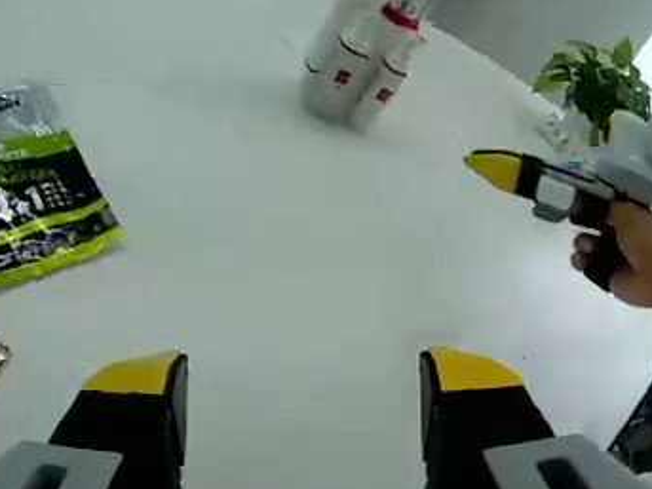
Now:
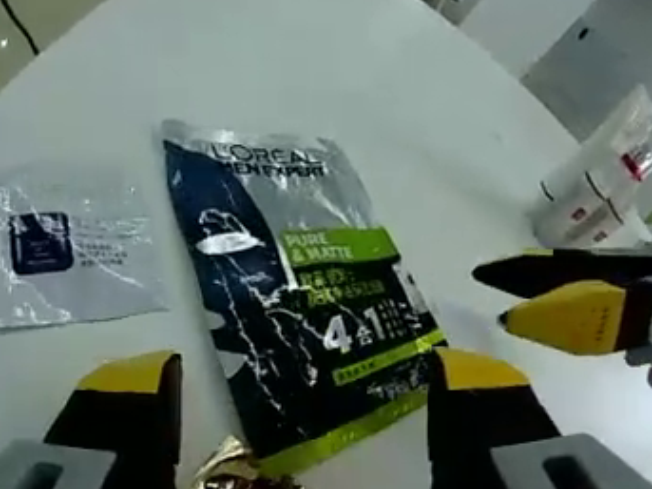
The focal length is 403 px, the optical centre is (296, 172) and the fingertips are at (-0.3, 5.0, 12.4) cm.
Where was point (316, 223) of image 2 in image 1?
[1, 138]
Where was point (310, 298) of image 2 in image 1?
out of view
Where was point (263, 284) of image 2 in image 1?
out of view
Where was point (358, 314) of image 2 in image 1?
[19, 193]
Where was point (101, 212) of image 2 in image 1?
out of view
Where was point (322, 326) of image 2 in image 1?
out of view
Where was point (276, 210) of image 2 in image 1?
out of view
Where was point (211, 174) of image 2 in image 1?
out of view
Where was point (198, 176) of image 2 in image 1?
out of view
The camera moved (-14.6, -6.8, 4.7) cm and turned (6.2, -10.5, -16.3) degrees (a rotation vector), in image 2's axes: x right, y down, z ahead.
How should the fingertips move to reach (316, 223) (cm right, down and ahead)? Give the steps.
Same point in image 1: (1, 138)
Lens distortion: too large to triangulate
Depth ≈ 19.4 cm
Right of the camera = (x - centre x) * depth / focal length = (316 - 296) * 19.4 / 403 = 1.0 cm
Down from the camera = (y - centre y) * depth / focal length = (223 - 172) * 19.4 / 403 = 2.5 cm
Offset = (right, down, depth) - fingertips = (1.0, 2.5, 19.4) - (-0.3, 5.0, 12.4) = (1.3, -2.5, 7.0) cm
If I closed now, would that point be between the fingertips? no
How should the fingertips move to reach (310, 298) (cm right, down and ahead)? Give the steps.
Same point in image 1: out of view, so can't triangulate
Depth ≈ 16.1 cm
Right of the camera ≈ 0.6 cm
Down from the camera ≈ 5.2 cm
Offset = (right, down, depth) - fingertips = (0.6, 5.2, 16.1) - (-0.3, 5.0, 12.4) = (0.9, 0.2, 3.7) cm
If I closed now, would that point be between the fingertips? no
